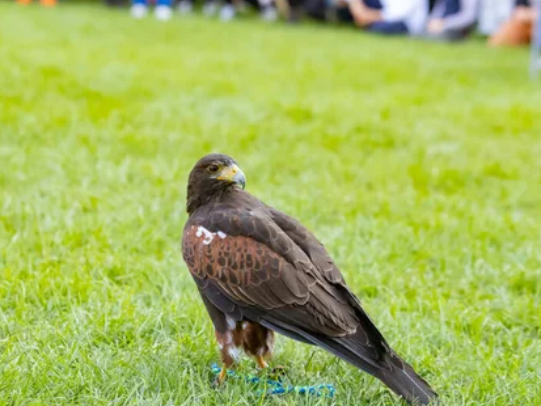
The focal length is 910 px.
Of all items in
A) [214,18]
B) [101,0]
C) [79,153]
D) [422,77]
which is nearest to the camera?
[79,153]

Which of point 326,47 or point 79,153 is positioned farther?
point 326,47

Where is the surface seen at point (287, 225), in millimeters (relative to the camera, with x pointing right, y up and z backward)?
(61, -83, -3316)

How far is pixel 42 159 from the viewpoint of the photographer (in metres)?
5.52

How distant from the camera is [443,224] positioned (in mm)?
5135

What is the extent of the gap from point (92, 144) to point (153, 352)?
2.81 meters

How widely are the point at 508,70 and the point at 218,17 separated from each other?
6.36 metres

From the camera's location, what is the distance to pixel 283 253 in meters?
3.12

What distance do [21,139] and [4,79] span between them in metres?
1.56

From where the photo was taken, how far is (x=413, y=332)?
12.4ft

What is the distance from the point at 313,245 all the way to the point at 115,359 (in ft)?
2.70

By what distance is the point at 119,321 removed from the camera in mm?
3566

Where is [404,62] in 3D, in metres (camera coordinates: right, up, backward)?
(1.56, 1.65, -10.80)

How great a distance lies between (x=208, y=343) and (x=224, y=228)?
0.60 meters

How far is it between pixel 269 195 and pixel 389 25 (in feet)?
34.2

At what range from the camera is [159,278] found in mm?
4086

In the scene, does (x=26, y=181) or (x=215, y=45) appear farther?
(x=215, y=45)

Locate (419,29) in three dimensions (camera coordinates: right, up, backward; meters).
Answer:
(2.50, 2.91, -15.51)

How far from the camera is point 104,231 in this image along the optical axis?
4.51 meters

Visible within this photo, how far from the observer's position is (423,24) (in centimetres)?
1571

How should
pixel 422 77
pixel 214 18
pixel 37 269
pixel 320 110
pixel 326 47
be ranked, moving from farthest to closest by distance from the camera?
pixel 214 18 > pixel 326 47 > pixel 422 77 > pixel 320 110 > pixel 37 269

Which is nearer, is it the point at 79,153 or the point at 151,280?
the point at 151,280

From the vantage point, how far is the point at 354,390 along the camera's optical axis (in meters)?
3.24
